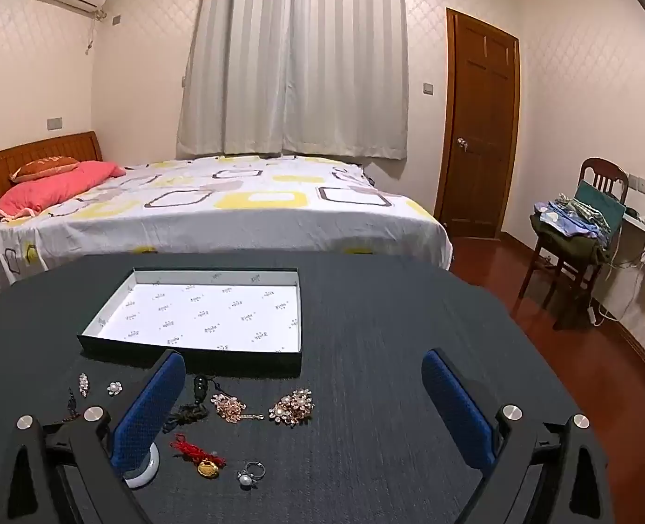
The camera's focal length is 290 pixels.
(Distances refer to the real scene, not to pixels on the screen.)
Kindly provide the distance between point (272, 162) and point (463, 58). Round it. Roughly 179 cm in a straight line.
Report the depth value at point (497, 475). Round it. Estimated at 4 cm.
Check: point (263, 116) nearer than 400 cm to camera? yes
